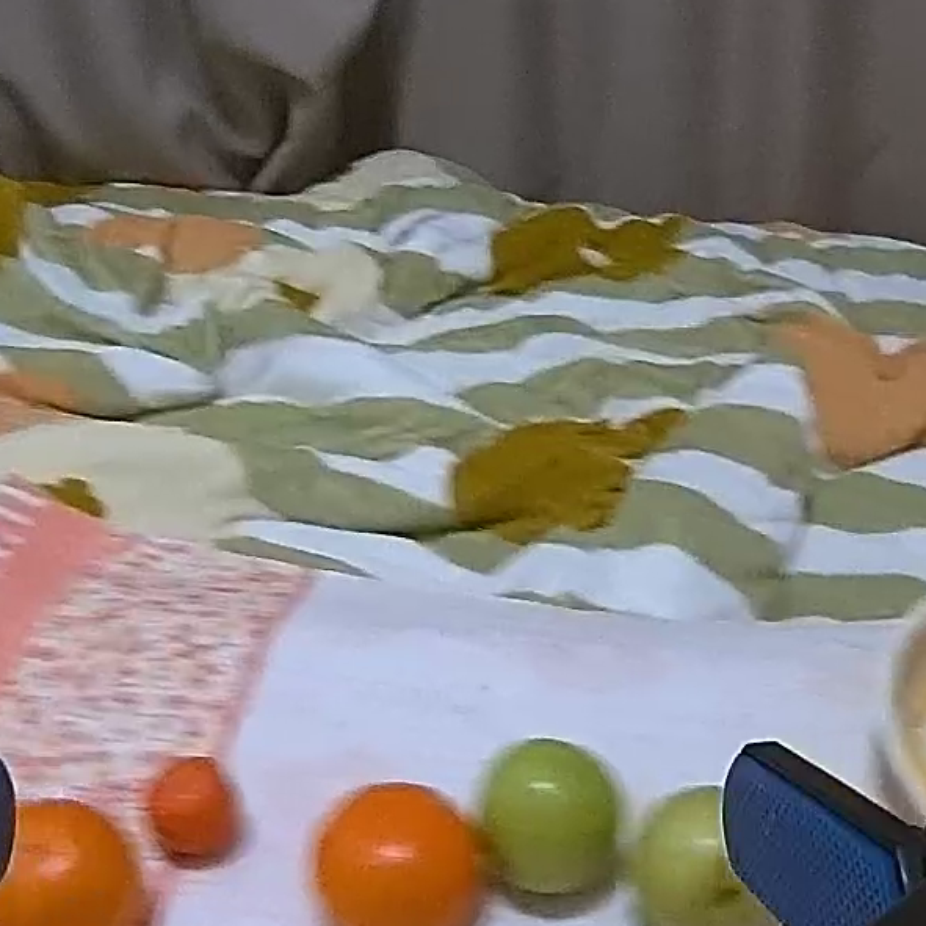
[request] If someone named the wrong side of the small orange seen at (395, 856) for the green apple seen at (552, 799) from the camera's view, which side would the error say: right or left?
[reply] left
[request] With a barrier placed midway between the green apple and the small orange seen at (395, 856), which side of it in the image, right or left, would the arm reach to grab the small orange seen at (395, 856)?
[reply] left
